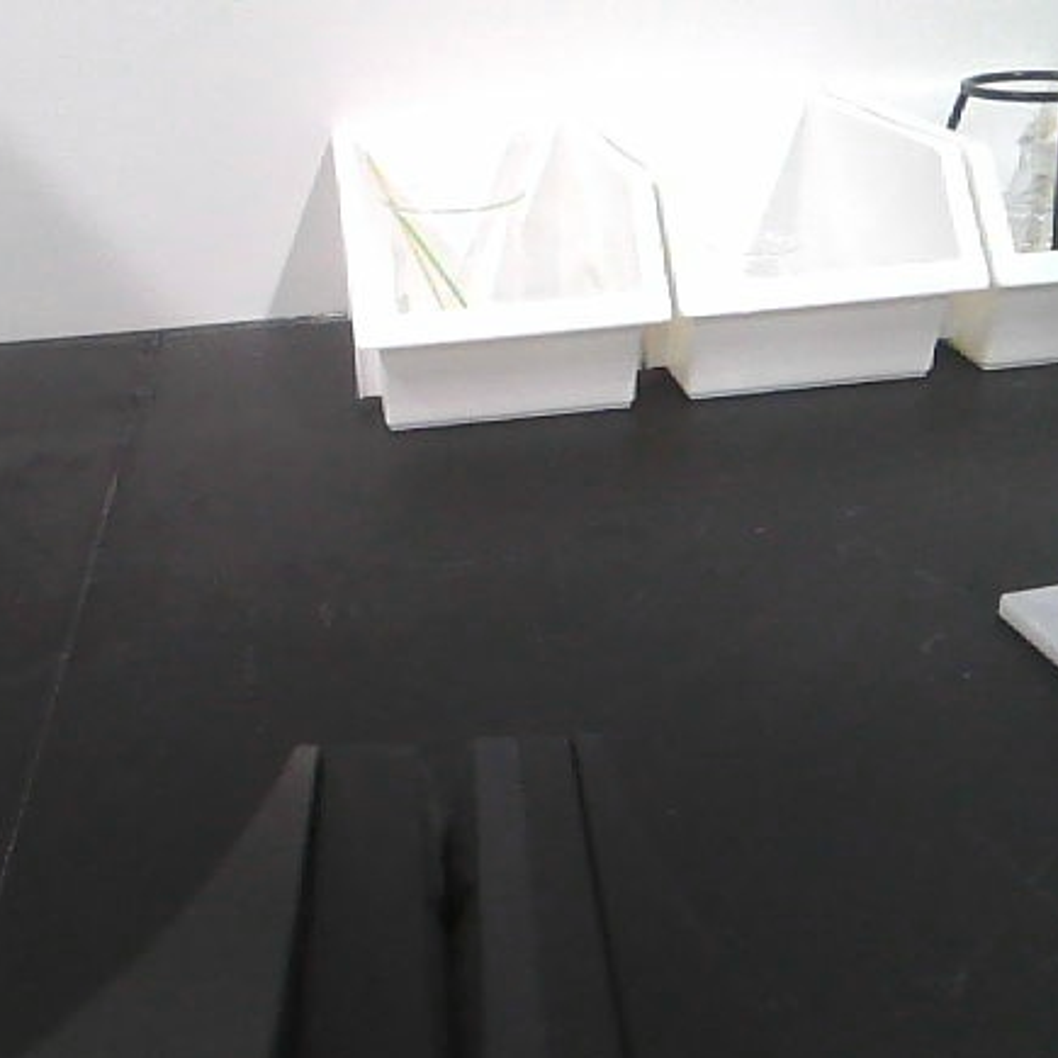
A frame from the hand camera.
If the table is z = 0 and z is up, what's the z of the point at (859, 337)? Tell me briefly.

Its height is 2.8 cm.

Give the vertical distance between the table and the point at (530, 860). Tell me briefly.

Its height is 18.4 cm.

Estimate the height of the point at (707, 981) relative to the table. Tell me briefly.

It's 18.6 cm up.

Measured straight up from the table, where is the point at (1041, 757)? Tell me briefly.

It's 0.0 cm up.

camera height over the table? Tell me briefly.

The camera is at 25.1 cm.

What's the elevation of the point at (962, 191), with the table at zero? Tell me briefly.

Its height is 9.5 cm.

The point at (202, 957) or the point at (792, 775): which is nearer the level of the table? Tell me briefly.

The point at (792, 775) is lower.

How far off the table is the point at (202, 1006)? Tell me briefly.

Its height is 19.0 cm.

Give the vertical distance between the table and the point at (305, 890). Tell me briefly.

It's 18.5 cm up.

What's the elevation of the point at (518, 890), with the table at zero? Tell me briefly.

It's 18.5 cm up.

